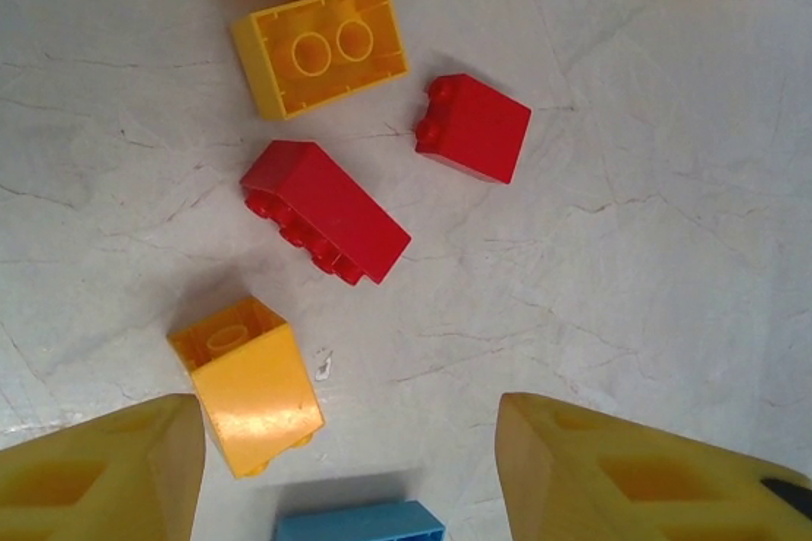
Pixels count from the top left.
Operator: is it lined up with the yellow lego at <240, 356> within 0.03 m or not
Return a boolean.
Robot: false
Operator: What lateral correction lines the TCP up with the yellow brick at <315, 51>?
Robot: 0.009 m left to line up with the yellow brick at <315, 51>.
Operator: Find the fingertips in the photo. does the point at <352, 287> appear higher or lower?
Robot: In the photo, the point at <352, 287> appears higher than the fingertips.
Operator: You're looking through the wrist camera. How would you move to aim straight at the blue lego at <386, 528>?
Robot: Shift 0.016 m right and 0.131 m down.
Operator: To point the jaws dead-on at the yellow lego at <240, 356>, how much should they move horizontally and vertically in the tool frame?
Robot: The sideways and vertical offset from the gripper's axis to the yellow lego at <240, 356> is 0.030 m left and 0.037 m down.
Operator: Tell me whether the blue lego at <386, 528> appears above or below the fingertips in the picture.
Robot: The blue lego at <386, 528> appears below the fingertips in the picture.
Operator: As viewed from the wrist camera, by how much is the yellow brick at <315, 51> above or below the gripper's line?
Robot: Go 0.038 m up.
